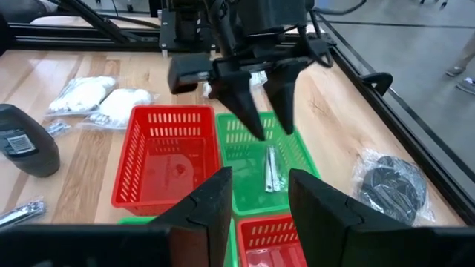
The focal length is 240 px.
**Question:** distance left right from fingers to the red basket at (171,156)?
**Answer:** 110 mm left to line up with the red basket at (171,156).

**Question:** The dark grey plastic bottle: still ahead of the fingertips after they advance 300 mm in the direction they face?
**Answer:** No

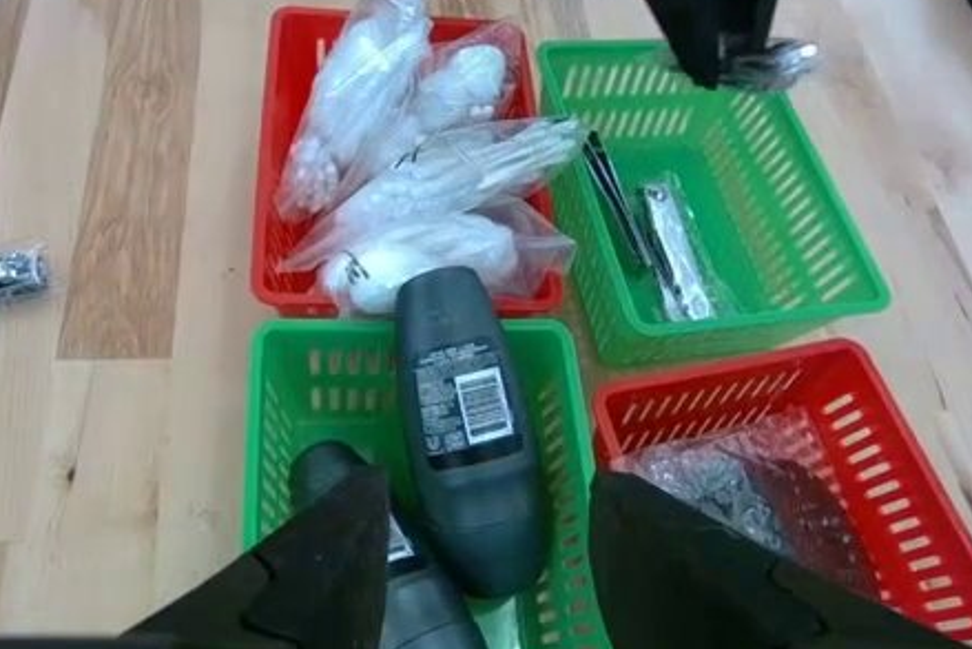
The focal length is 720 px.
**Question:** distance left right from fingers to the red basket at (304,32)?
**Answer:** 63 mm left to line up with the red basket at (304,32).

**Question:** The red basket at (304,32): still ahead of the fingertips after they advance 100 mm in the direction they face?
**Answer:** Yes

